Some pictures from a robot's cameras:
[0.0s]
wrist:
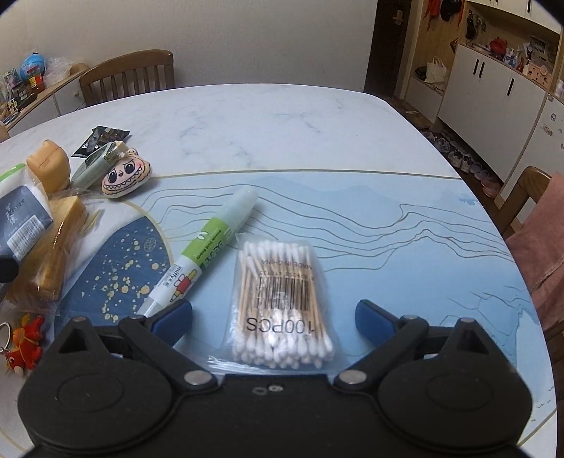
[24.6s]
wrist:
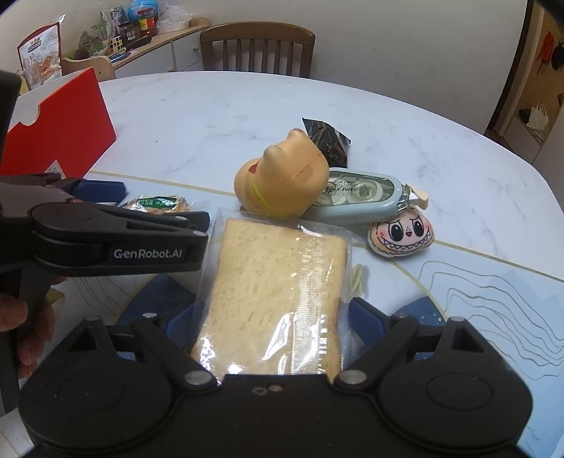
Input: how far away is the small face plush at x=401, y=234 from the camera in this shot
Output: Roughly 168 mm from the viewpoint.
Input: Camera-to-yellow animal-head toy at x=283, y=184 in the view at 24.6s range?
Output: Roughly 145 mm.
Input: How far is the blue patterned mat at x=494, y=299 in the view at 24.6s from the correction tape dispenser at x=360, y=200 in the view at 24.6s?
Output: About 150 mm, straight-line.
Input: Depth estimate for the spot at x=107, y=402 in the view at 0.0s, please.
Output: Looks like 40 mm.
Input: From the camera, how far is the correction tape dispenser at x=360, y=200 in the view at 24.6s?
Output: Depth: 173 mm.
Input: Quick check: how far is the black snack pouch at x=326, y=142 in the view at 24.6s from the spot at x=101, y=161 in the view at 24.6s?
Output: Just about 255 mm.
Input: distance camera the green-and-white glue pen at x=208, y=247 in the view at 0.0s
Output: 165 mm.
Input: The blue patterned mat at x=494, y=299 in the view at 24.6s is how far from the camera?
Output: Maybe 162 mm.
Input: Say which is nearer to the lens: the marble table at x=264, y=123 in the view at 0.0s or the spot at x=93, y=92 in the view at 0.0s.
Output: The marble table at x=264, y=123 in the view at 0.0s is the nearer one.
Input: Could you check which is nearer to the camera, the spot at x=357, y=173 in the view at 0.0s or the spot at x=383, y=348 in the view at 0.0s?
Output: It looks like the spot at x=383, y=348 in the view at 0.0s is nearer.
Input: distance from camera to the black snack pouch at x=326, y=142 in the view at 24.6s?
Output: Its depth is about 218 mm.
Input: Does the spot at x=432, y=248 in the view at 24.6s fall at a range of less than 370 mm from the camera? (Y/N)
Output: Y
